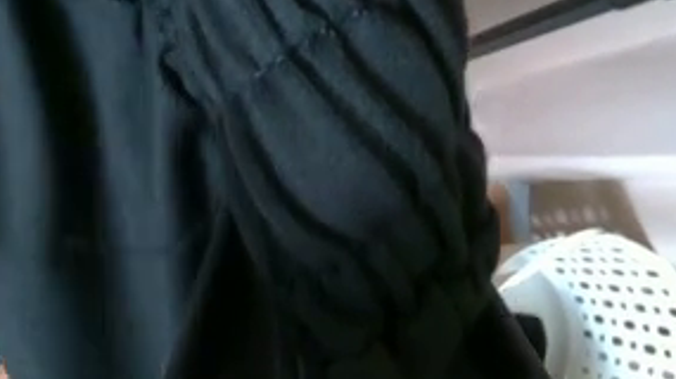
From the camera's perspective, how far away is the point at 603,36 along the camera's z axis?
1013 mm

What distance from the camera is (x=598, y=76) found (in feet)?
3.373

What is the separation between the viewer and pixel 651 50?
936 millimetres

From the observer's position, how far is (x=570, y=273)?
1.316 meters

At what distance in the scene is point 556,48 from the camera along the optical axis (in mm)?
1077

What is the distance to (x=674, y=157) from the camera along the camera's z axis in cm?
90.2

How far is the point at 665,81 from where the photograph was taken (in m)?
0.917
